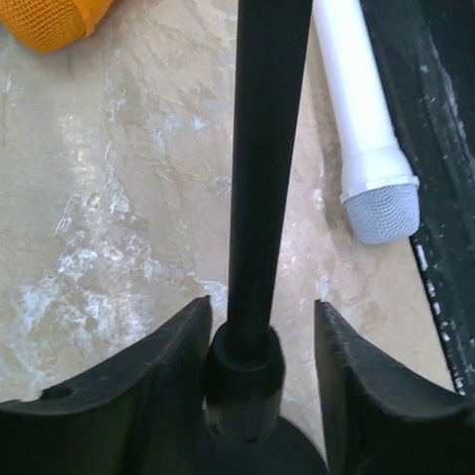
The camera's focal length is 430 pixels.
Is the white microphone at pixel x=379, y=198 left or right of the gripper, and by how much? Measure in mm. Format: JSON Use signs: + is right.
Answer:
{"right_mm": 64}
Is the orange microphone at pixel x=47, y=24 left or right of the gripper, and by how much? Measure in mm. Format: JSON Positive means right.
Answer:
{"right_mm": -122}
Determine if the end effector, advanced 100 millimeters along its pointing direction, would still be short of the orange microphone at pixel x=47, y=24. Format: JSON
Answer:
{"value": true}
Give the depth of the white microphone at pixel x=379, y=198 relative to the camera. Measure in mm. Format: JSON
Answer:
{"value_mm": 253}
